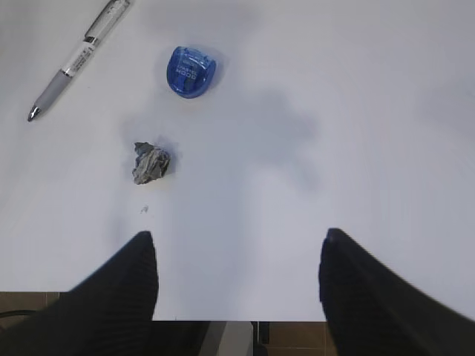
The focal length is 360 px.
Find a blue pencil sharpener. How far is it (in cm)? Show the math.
Position in the image: (190, 70)
Opposite edges: (180, 95), (198, 50)
Apparent span = sqrt((198 - 180)^2 + (95 - 50)^2) = 48 px
Real span: about 4.1 cm
Distance = focal length * real span / apparent span = 360 * 4.1 / 48 = 30.7 cm
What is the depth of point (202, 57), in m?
0.30
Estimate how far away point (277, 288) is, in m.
0.31
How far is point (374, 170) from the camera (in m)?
0.30
